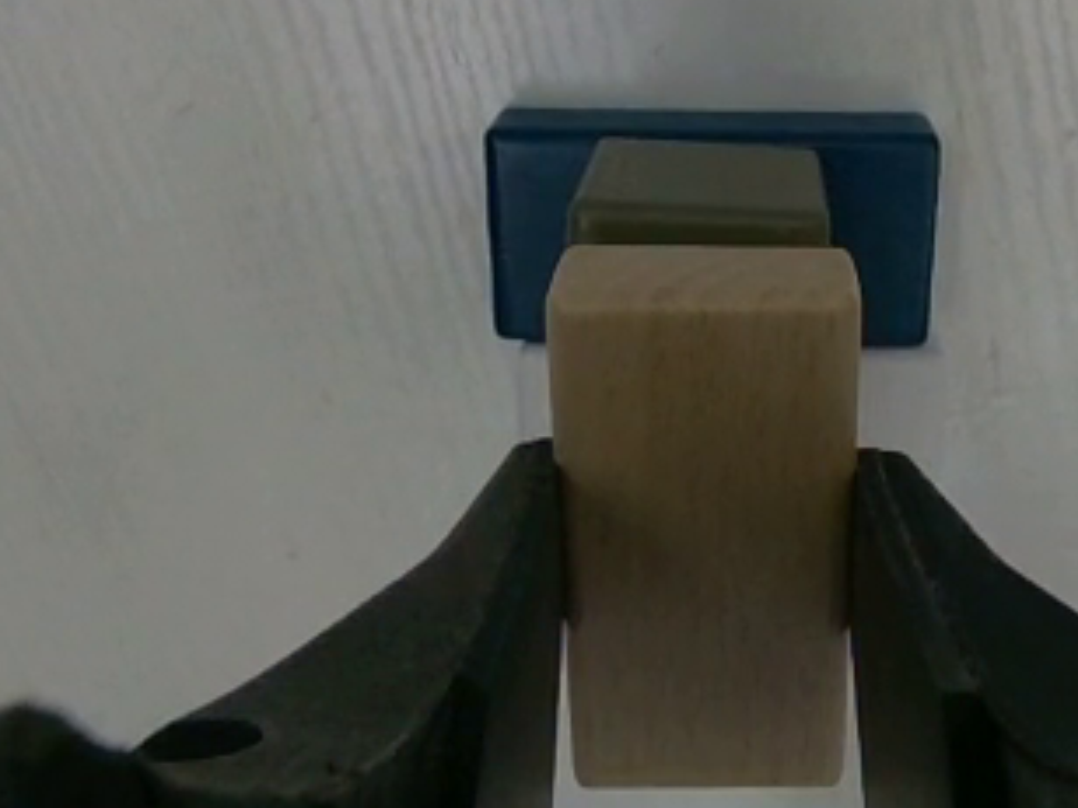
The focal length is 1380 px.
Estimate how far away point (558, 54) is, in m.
0.186
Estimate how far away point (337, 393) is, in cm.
20.4
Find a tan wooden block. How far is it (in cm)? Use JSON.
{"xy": [701, 362], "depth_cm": 12.9}
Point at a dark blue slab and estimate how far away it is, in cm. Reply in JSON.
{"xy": [883, 155], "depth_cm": 17.7}
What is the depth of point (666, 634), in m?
0.137
